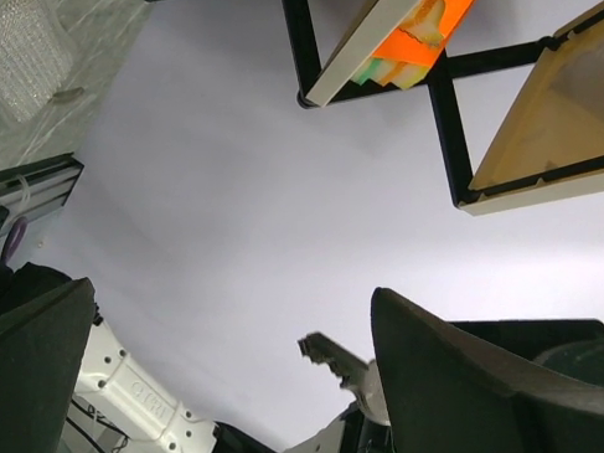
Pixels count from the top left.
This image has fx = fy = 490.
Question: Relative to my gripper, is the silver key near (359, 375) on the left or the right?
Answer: For the silver key near (359, 375), it's right.

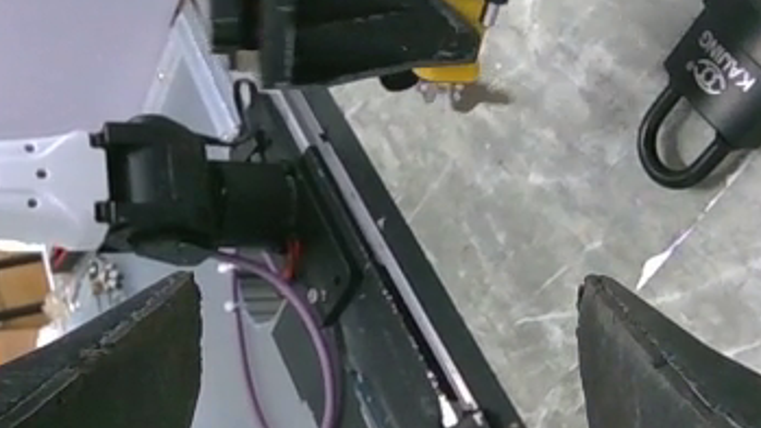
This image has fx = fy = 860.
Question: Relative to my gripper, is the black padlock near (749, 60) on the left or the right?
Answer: For the black padlock near (749, 60), it's right.

